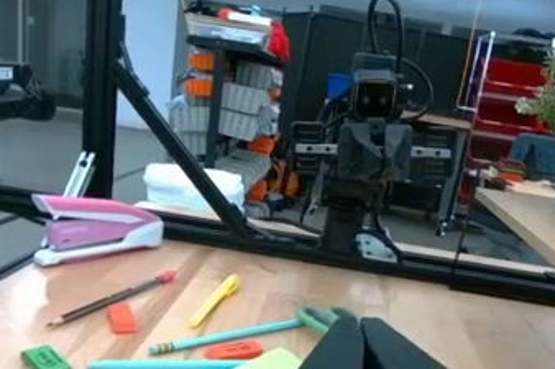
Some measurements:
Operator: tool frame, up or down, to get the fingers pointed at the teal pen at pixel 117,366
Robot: down
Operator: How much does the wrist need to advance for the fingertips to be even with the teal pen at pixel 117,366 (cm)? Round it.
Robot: 27 cm
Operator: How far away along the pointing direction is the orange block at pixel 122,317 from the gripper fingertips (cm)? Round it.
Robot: 36 cm
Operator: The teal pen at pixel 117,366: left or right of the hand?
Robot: left
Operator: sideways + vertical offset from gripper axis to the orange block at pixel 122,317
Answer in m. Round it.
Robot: left: 0.19 m, down: 0.19 m
